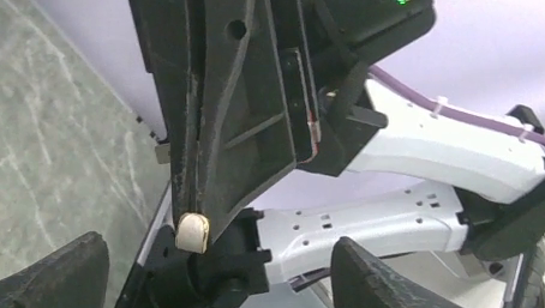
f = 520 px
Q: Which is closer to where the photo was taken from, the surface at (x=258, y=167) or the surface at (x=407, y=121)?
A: surface at (x=258, y=167)
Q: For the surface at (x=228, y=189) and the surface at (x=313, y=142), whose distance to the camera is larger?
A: surface at (x=313, y=142)
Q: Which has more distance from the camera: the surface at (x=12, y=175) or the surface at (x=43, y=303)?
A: surface at (x=12, y=175)
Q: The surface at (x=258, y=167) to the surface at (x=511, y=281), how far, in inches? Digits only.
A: 23.7
